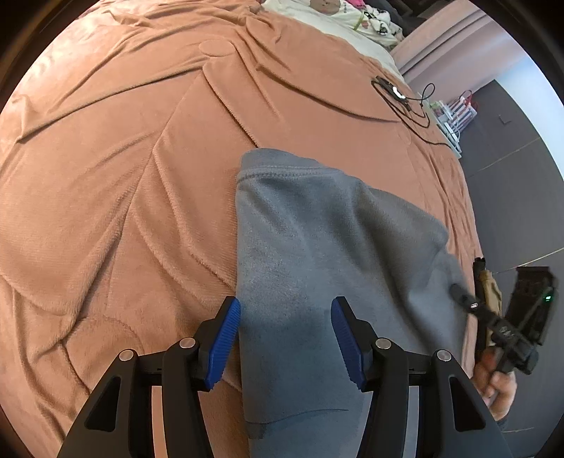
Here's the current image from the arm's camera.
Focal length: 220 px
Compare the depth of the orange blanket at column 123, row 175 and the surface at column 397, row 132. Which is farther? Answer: surface at column 397, row 132
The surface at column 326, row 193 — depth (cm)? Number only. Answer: 14.7
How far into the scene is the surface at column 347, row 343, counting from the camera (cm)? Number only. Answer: 8.3
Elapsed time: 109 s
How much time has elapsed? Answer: 109 s
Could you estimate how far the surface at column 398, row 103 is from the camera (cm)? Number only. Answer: 38.2
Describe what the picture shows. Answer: A round-edged wrist or gripper camera view shows a grey-blue piece of cloth lying on a wrinkled orange-brown fabric, with black gripper fingers with blue tips in front and another gripper and a hand at the right.
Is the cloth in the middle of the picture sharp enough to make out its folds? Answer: Yes, its folds are clear
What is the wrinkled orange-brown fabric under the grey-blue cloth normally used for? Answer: Covering a bed or similar surface
